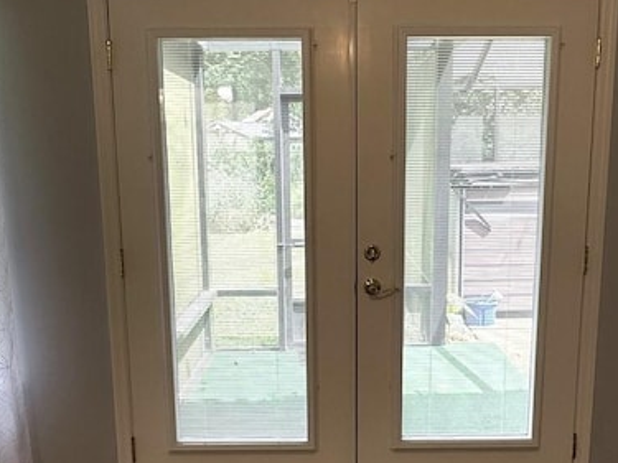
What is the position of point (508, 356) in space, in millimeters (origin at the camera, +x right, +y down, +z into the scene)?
(756, 475, 2090)

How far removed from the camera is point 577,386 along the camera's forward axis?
208 cm

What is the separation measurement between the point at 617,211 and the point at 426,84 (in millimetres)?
825

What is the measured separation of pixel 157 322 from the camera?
2108 millimetres

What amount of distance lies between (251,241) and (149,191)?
0.40 m

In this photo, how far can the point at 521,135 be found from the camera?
1.96 metres

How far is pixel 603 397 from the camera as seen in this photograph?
6.85ft

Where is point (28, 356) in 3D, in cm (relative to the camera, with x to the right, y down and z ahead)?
(-104, 47, 215)

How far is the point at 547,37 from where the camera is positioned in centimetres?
191

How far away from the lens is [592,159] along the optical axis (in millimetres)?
1949

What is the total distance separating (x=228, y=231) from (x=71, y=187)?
0.58 m

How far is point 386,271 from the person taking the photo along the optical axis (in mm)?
2042

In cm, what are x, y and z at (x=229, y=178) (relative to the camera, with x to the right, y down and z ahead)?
(-28, -19, 202)

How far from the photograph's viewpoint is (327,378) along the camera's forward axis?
2.12 meters

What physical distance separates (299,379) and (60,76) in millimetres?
1374

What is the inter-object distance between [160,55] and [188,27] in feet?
0.44

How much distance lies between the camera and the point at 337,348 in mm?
2098

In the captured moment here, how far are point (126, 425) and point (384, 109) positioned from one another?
1528 millimetres
